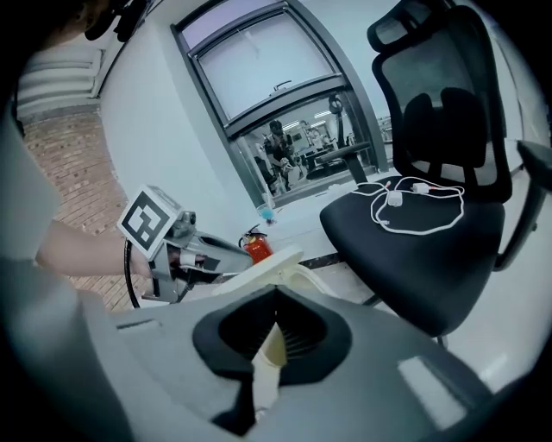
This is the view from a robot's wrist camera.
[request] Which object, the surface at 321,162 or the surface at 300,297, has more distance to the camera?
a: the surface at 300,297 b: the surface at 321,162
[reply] b
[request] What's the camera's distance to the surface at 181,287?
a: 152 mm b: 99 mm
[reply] a
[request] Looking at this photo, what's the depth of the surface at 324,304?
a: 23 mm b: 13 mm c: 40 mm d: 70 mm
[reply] d
